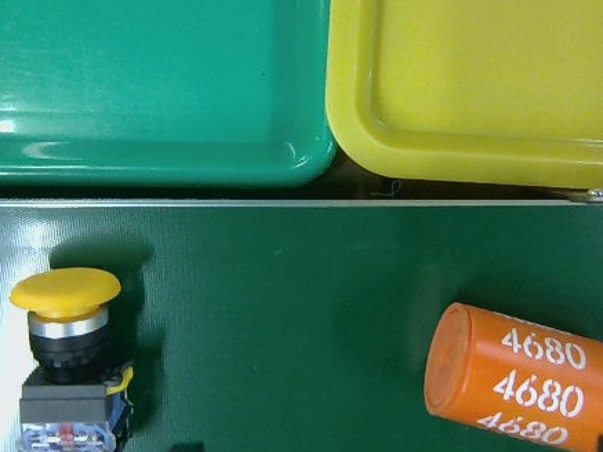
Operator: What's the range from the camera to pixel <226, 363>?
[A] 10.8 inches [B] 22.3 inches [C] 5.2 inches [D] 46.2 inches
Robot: A
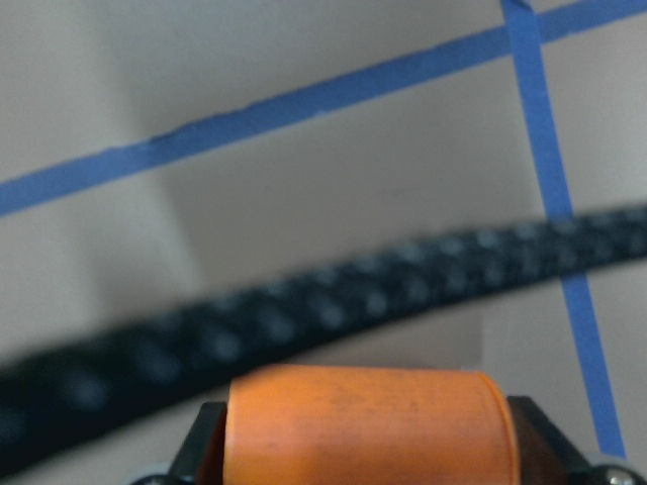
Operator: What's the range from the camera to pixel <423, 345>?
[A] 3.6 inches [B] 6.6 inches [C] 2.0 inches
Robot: B
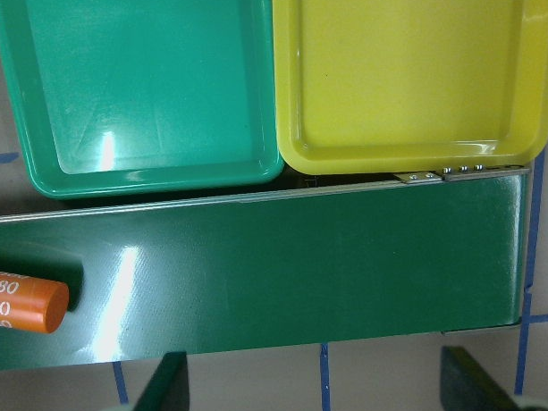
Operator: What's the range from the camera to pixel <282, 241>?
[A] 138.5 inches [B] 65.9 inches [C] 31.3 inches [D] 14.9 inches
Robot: D
